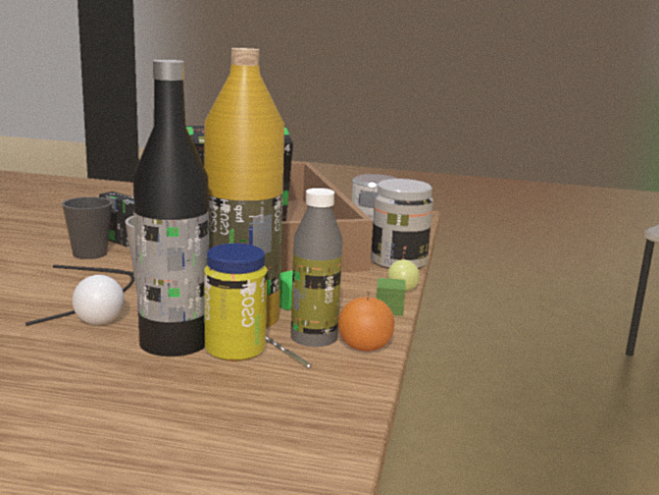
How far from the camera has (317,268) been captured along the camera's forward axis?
0.80 m

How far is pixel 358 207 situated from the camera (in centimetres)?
111.0

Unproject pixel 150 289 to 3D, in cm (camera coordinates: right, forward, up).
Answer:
(-18.4, 76.6, -4.3)

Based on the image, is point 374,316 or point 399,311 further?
point 399,311

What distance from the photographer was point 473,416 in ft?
7.23

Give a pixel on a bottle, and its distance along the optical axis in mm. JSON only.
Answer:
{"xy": [171, 225], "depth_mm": 742}

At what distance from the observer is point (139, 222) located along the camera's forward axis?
2.467 ft

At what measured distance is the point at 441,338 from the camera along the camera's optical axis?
2722mm

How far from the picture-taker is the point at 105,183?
1495mm

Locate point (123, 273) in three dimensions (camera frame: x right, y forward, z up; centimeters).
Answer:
(-28.0, 101.1, -3.5)

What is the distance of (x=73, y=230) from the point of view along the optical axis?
1046 millimetres

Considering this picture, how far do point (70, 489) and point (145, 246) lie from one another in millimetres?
263

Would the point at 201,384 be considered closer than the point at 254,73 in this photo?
Yes

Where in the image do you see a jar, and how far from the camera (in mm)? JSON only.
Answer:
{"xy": [235, 302], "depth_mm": 755}

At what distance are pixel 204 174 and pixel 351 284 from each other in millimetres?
326

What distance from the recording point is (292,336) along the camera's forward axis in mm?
837

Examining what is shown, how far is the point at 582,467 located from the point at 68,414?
1.66 m

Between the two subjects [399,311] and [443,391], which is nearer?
[399,311]

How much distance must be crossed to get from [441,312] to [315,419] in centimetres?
231.9
